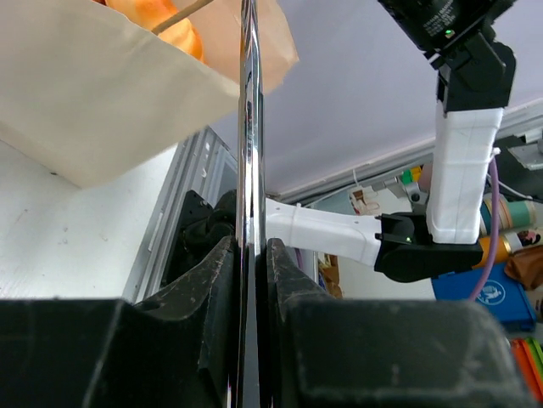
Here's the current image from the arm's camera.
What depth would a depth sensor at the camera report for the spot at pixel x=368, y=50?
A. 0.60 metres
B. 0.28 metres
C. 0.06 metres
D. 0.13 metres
A. 0.60 metres
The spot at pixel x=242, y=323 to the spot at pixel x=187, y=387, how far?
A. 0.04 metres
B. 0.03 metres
A. 0.04 metres
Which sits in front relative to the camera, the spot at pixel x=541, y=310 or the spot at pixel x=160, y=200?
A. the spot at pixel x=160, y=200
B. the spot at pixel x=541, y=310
A. the spot at pixel x=160, y=200
